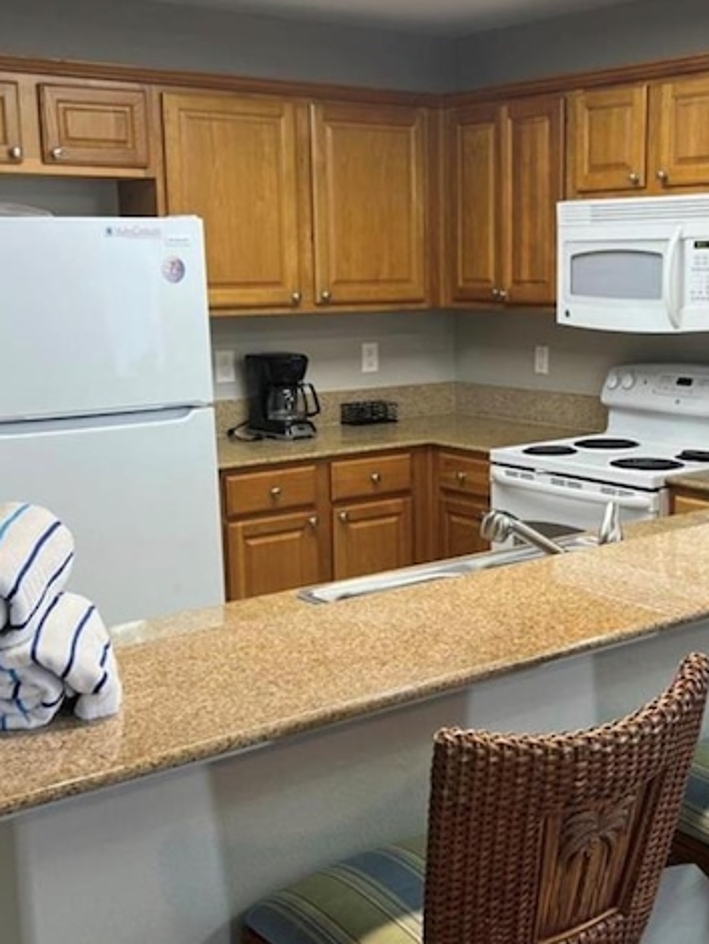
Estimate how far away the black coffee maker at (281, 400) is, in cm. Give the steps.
Edge pixels: (283, 351), (283, 438)
Real size ≈ 33.1 cm
Size in pixels = 438 - 351 = 87 px
Focal length ≈ 1260 px
Depth = focal length · real size / size in pixels = 1260 · 33.1 / 87 = 479.4 cm
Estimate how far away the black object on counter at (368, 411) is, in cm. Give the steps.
Edge pixels: (339, 415), (398, 410)
Real size ≈ 24.0 cm
Size in pixels = √((398 - 339)² + (415 - 410)²) = 59 px
Depth = focal length · real size / size in pixels = 1260 · 24.0 / 59 = 512.5 cm
